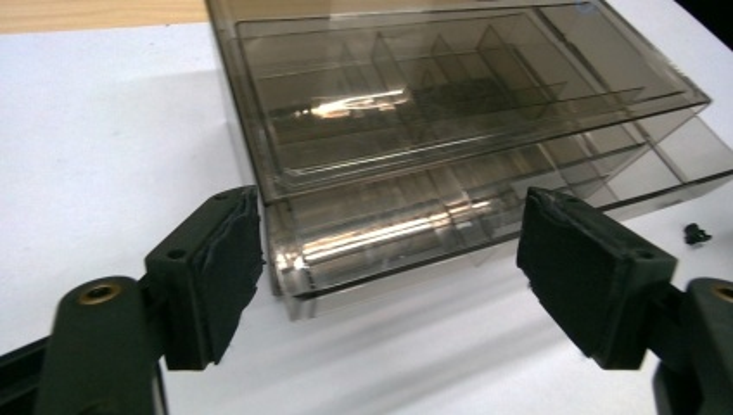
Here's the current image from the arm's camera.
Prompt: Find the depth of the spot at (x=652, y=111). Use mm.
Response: 182 mm

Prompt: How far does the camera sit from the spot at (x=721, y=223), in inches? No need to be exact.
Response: 12 in

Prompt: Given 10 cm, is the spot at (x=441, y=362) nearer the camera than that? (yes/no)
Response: no

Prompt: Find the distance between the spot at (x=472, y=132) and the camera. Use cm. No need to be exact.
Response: 16 cm

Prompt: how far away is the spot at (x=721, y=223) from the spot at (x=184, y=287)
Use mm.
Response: 392 mm

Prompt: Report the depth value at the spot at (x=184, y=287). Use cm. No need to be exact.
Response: 7 cm

